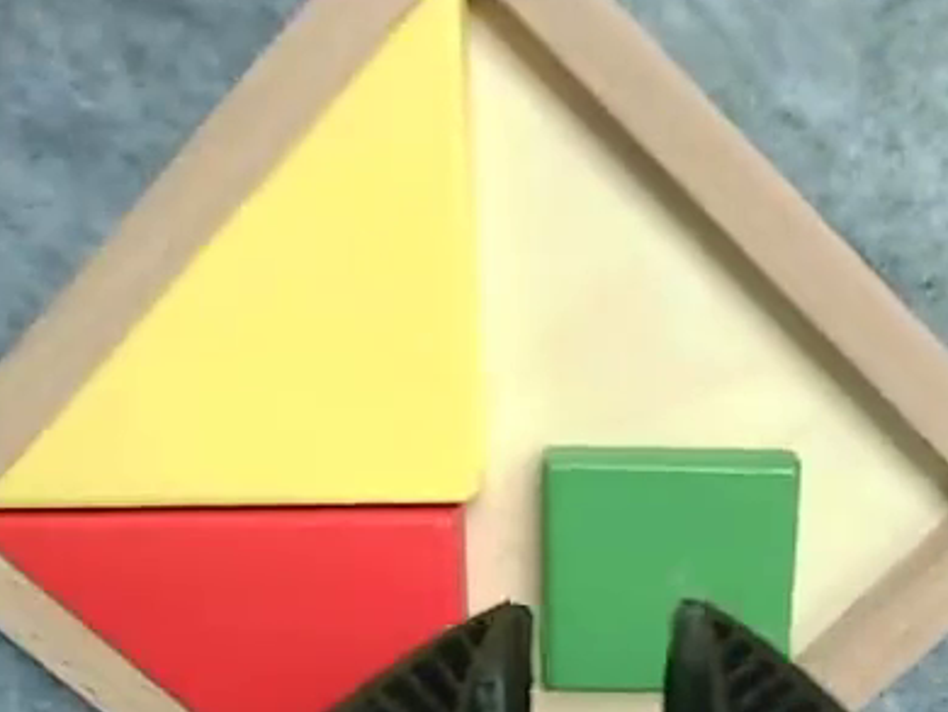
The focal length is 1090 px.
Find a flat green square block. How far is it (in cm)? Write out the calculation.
Position in the image: (672, 564)
Edges: (544, 568), (794, 572)
Size in the image = sqrt((794 - 544)^2 + (572 - 568)^2) = 250 px
True size: about 3.5 cm
Distance from the camera = focal length * true size / size in the image = 1090 * 3.5 / 250 = 15.3 cm
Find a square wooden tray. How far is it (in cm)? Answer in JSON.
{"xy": [783, 246], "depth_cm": 14.4}
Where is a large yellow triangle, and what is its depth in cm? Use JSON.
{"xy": [297, 334], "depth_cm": 14.6}
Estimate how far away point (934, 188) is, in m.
0.151
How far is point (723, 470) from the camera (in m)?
0.150
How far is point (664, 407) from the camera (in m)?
0.156
